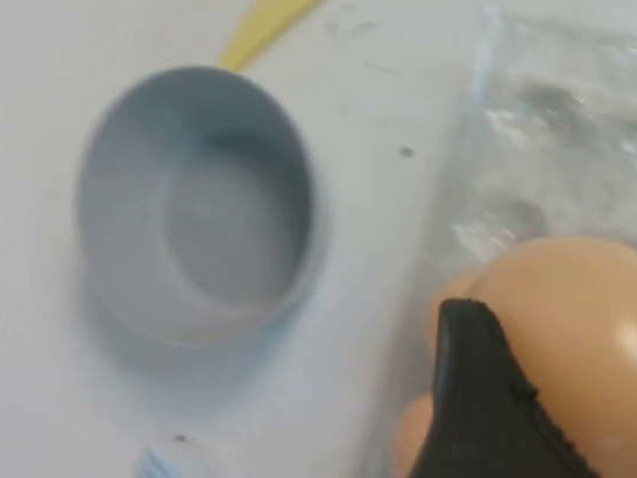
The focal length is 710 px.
Ignore everything else; how wide is the round grey bowl (cm)? Leave out the unit. 11.4
What's the z-distance of the round grey bowl from the camera (cm)? Leave out the unit. 35.6
